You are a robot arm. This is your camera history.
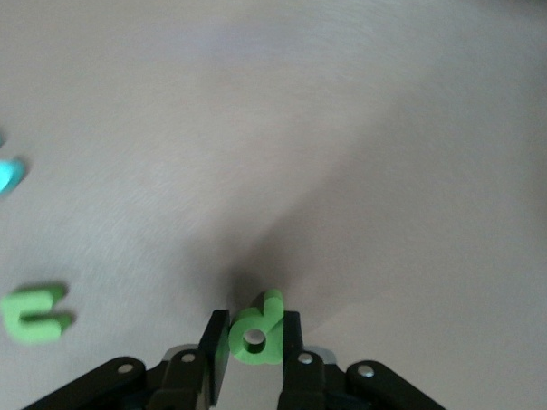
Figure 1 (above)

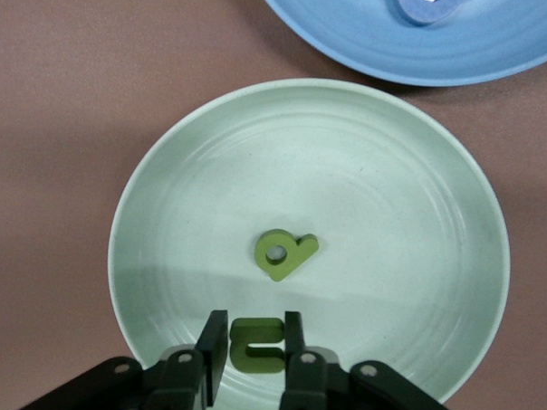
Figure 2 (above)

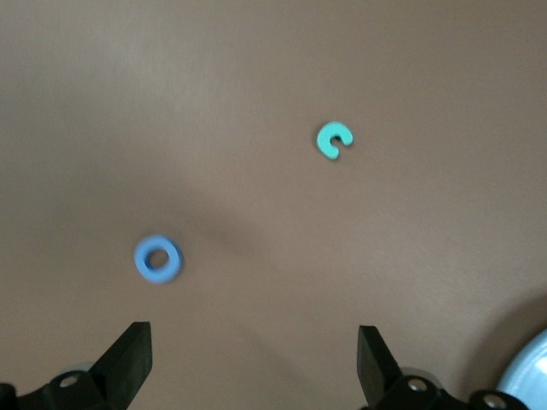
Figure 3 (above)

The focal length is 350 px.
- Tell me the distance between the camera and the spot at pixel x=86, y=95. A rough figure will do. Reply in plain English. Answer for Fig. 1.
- The z-distance from the camera to the spot at pixel x=86, y=95 is 6 inches.
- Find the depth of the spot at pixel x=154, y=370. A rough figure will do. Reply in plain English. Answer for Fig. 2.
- From where the picture was taken, the spot at pixel x=154, y=370 is about 5 inches away.
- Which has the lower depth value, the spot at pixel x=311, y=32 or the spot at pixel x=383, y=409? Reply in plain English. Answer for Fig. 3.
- Of the two, the spot at pixel x=311, y=32 and the spot at pixel x=383, y=409, the one nearest the camera is the spot at pixel x=383, y=409.
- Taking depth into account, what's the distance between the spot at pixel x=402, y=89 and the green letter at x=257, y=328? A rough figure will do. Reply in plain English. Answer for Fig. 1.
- The direct distance between the spot at pixel x=402, y=89 and the green letter at x=257, y=328 works out to 5 inches.
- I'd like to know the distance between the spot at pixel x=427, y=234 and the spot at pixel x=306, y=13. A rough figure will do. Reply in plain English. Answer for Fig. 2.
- The spot at pixel x=427, y=234 and the spot at pixel x=306, y=13 sit about 5 inches from each other.
